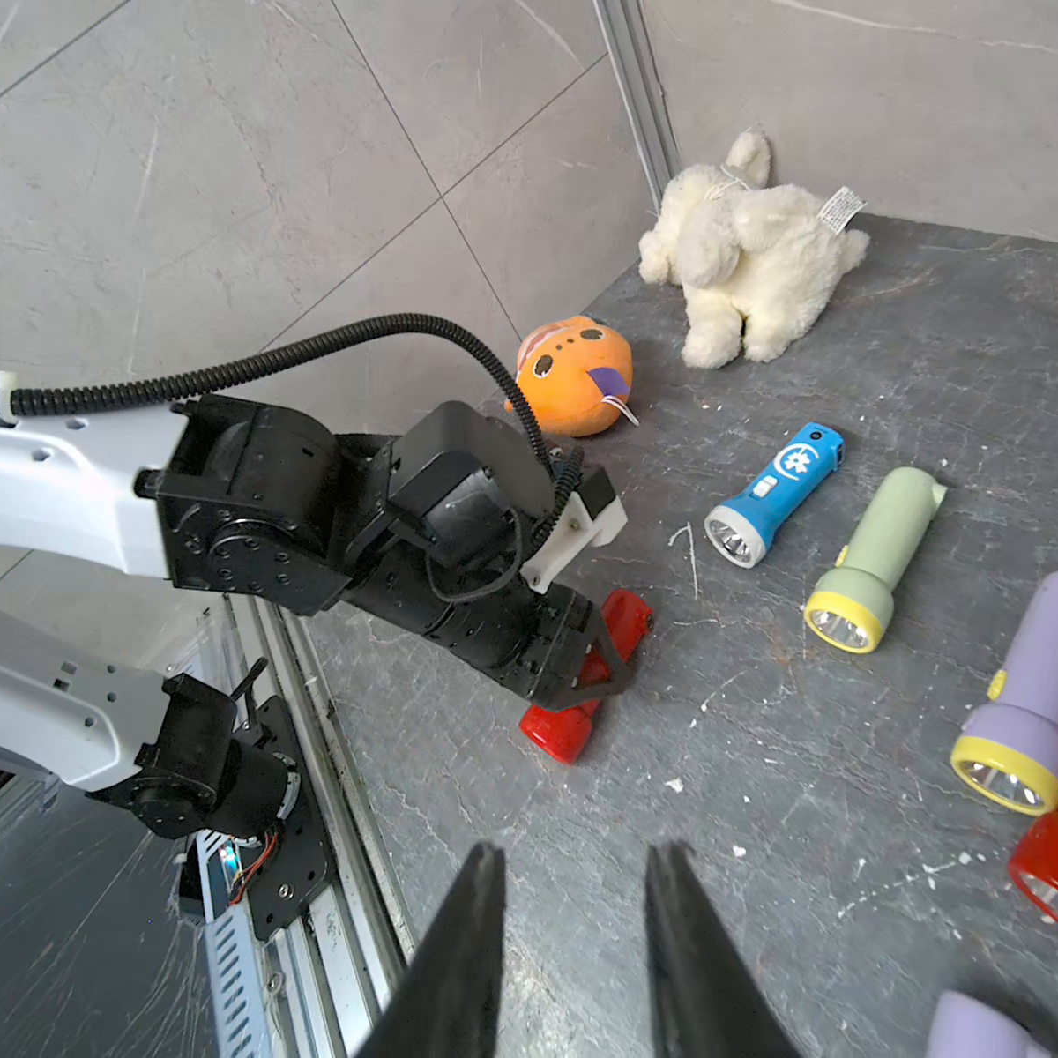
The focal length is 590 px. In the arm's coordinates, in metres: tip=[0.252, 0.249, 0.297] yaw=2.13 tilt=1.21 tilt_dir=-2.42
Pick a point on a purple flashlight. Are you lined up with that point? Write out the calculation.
Purple flashlight: pixel (1014, 758)
Where the gripper would land if lowered straight down: (803, 1014)
Error right in the image: about 0.122 m
Error up in the image: about 0.085 m
Image right, in the arm's axes = (cos(yaw), sin(yaw)) = (cos(2.13), sin(2.13)) = (-0.531, 0.848)
Image up, in the arm's axes = (-sin(yaw), cos(yaw)) = (-0.848, -0.531)
Move = error right * image right + error up * image up = 0.122 * (-0.531, 0.848) + 0.085 * (-0.848, -0.531) = (-0.137, 0.058) m
Target = tip + move = (0.252, 0.249) + (-0.137, 0.058) = (0.115, 0.307) m
Distance to move = sqrt((-0.137)^2 + 0.058^2) = 0.149 m
Lined up (within 0.02 m)? 0.149 >= 0.02, so no
